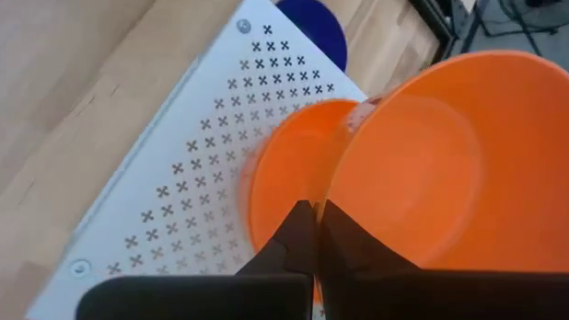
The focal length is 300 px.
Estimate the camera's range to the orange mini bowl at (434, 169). 6.0 inches
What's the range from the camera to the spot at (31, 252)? 10.3 inches
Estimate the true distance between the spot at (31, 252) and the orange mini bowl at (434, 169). 13.0 inches
